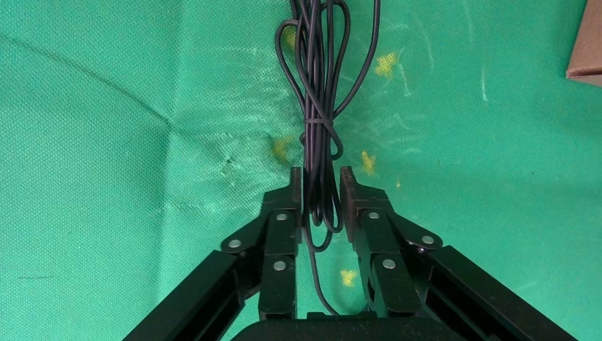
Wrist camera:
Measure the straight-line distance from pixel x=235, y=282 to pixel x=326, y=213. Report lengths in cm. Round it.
7

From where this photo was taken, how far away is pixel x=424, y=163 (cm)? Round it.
20

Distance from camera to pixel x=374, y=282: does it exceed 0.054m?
Yes.

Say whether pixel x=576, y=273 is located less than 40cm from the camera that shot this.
Yes.

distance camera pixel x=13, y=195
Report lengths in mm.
151

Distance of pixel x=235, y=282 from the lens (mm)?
91

